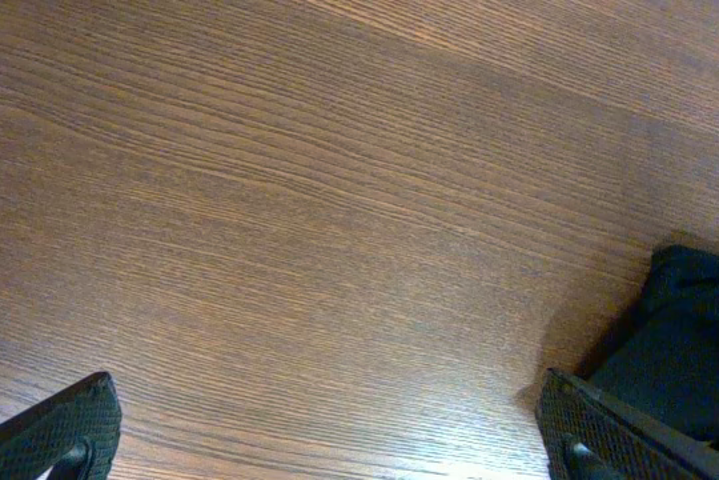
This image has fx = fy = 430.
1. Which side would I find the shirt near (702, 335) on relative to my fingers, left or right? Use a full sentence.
To grasp the shirt near (702, 335), the jaws have to slide right.
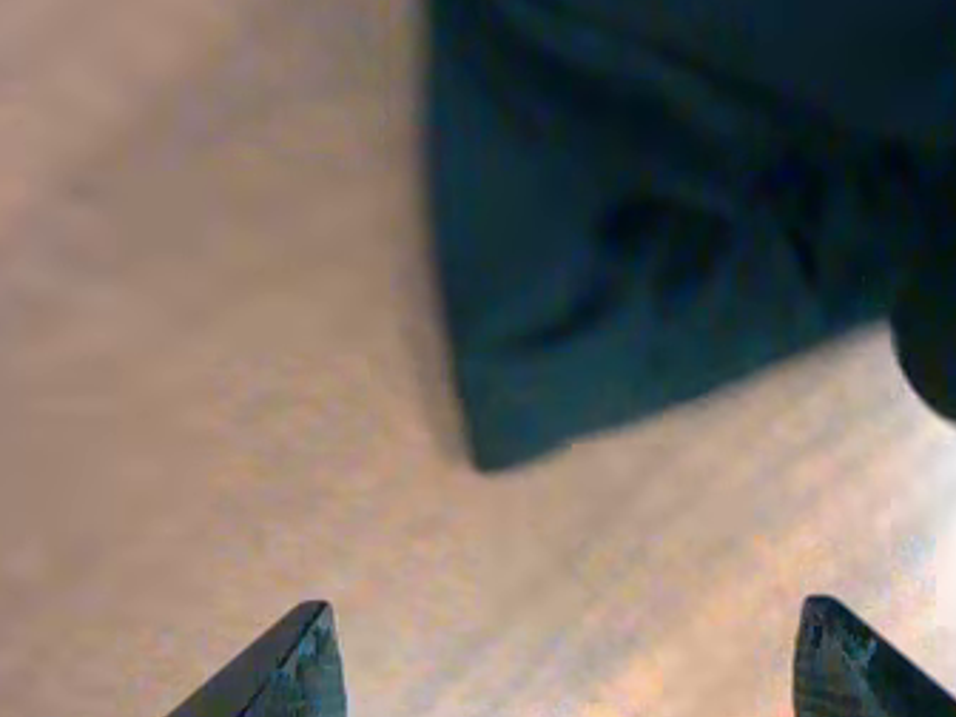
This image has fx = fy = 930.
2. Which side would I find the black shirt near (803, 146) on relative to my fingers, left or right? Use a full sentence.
To grasp the black shirt near (803, 146), the jaws have to slide right.
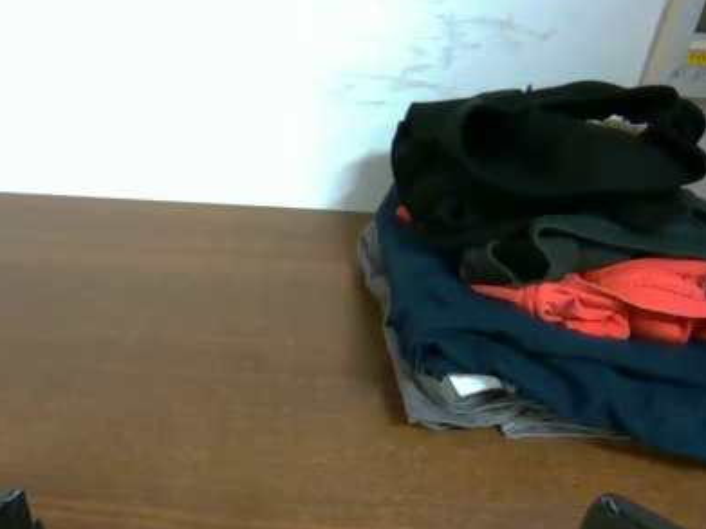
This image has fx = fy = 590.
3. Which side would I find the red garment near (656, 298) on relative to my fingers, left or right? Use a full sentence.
To grasp the red garment near (656, 298), the jaws have to slide right.
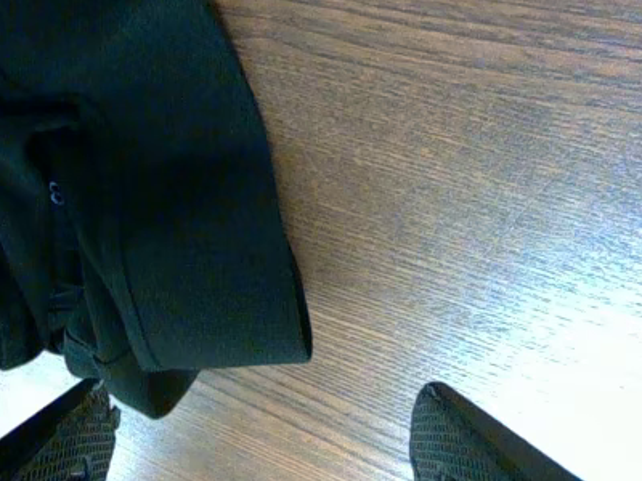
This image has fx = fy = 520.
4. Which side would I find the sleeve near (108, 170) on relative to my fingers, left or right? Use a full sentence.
To grasp the sleeve near (108, 170), the jaws have to slide left.
